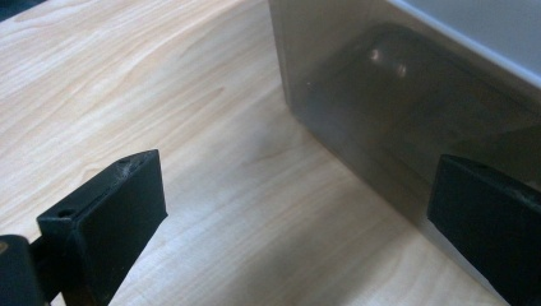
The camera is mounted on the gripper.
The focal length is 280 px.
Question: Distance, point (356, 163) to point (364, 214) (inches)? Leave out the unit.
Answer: 1.1

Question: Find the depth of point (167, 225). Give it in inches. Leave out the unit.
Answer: 6.2

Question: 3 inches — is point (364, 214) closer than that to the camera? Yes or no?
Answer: no

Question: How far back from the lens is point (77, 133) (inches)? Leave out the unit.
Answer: 7.4

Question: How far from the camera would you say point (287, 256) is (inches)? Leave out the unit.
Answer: 5.8

